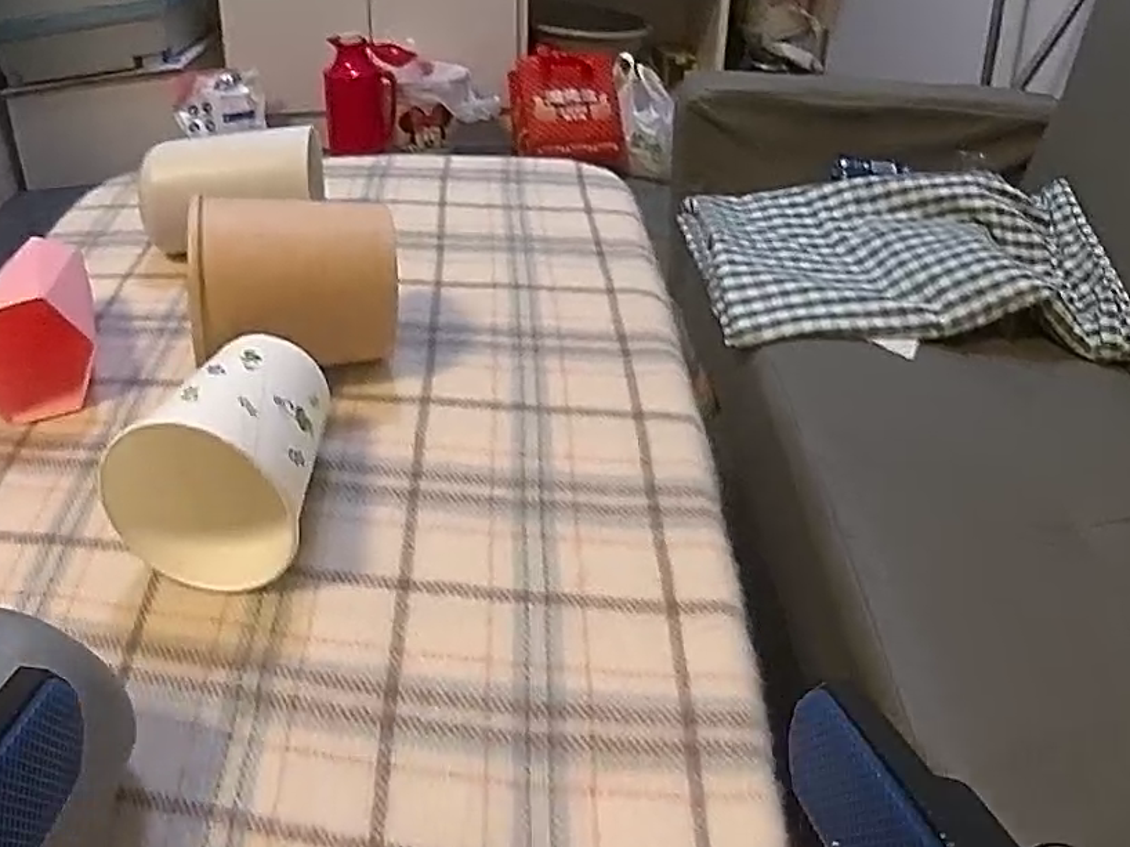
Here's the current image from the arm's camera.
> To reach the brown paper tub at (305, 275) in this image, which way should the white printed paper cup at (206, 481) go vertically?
up
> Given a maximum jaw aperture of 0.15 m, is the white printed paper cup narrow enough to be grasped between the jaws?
yes
